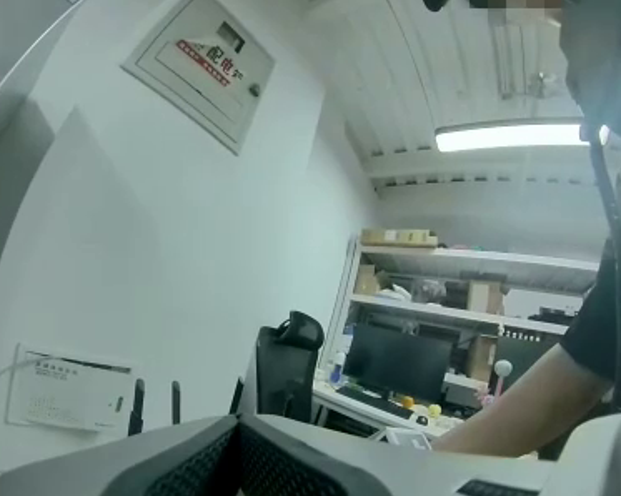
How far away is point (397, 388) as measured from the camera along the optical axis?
138.1 centimetres

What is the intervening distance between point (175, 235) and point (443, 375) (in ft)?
5.02

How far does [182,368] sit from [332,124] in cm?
200.5

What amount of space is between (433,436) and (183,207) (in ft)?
4.57

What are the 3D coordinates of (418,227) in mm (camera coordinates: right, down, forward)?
(1138, -231, 2700)

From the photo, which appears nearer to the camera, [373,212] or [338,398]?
[338,398]

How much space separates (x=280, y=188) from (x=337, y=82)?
1391mm

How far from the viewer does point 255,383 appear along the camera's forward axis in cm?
96.9

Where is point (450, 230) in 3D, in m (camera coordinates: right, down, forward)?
(1.446, -0.203, 2.600)

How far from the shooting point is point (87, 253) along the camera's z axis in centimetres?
45.0

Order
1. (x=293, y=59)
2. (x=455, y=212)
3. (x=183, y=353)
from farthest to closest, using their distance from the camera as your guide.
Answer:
(x=455, y=212) → (x=293, y=59) → (x=183, y=353)

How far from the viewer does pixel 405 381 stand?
1379 mm

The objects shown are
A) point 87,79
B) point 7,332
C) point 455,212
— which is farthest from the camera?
point 455,212

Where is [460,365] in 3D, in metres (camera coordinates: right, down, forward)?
(1.249, 0.879, 1.849)

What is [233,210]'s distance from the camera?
86.0 cm

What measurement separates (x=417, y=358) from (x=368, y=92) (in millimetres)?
1944

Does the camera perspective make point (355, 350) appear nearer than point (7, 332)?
No

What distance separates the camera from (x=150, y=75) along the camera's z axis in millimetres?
578

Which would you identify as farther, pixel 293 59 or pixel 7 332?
pixel 293 59

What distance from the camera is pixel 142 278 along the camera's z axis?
57.4 cm

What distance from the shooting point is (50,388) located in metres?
0.33

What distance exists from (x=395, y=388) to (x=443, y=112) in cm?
206.5

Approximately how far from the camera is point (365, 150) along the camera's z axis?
8.509ft
